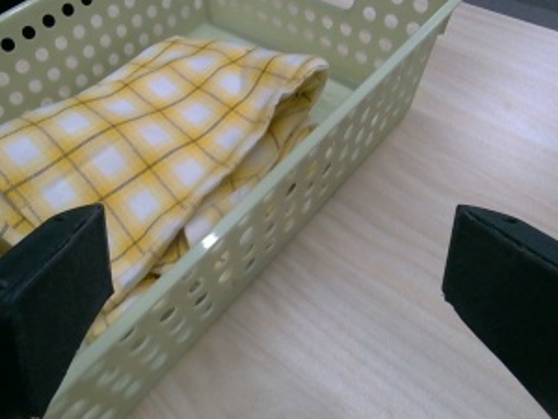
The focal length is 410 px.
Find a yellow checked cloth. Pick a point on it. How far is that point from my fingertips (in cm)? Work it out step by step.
Where the fingertips would meet: at (271, 219), depth ~ 11.2 cm
Yellow checked cloth: at (170, 136), depth ~ 22.3 cm
Forward = object depth - fingertip depth = 22.3 - 11.2 = 11.1 cm
Right of the fingertips ~ -4.7 cm
Down from the fingertips ~ -3.9 cm
Distance = sqrt(forward**2 + right**2 + down**2) = sqrt(11.1**2 + (-4.7)**2 + (-3.9)**2) = 12.7 cm
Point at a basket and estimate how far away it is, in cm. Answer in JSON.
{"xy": [54, 43], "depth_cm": 26.8}
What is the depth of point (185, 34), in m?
0.345
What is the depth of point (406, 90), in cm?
23.6
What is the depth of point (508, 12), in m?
1.418
